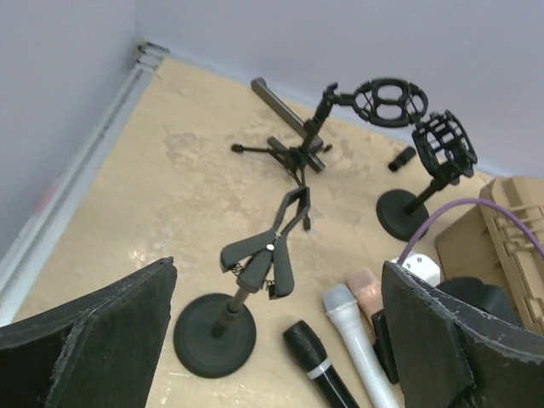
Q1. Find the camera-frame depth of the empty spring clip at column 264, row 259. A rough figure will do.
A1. The camera is 23 centimetres from the empty spring clip at column 264, row 259.

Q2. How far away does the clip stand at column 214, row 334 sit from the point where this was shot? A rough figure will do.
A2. Maybe 48 centimetres.

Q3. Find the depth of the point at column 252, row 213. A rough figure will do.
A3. The point at column 252, row 213 sits about 61 centimetres away.

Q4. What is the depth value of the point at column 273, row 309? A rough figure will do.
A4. I'd estimate 54 centimetres.

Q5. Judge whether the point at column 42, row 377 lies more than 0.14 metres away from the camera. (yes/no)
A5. no

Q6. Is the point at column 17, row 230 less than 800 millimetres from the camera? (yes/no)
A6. yes

